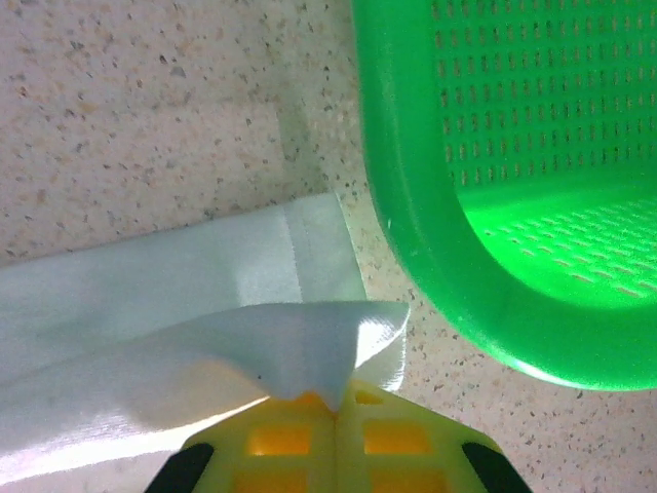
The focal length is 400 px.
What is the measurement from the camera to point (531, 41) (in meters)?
0.175

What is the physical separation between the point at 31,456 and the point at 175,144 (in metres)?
0.128

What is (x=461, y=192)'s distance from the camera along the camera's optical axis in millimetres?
176

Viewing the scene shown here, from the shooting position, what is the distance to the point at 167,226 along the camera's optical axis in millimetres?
161

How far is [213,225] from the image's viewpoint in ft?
0.535

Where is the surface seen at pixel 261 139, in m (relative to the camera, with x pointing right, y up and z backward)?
(-0.028, 0.045, -0.163)

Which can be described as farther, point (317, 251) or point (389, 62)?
point (317, 251)

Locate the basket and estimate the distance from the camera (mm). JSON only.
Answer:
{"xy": [411, 205], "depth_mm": 82}

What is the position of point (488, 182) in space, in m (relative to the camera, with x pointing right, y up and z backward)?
(0.070, 0.030, -0.179)

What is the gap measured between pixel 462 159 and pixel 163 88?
0.126 metres

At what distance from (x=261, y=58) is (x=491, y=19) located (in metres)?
0.100

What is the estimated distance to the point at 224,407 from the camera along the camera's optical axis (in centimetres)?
15.5

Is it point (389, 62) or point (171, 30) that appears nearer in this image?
point (389, 62)

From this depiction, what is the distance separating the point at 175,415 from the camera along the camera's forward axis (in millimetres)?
153

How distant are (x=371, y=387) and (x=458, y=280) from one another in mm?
29

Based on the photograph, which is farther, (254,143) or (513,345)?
(254,143)

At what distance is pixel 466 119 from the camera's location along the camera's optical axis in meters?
0.173

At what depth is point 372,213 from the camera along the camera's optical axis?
0.176m
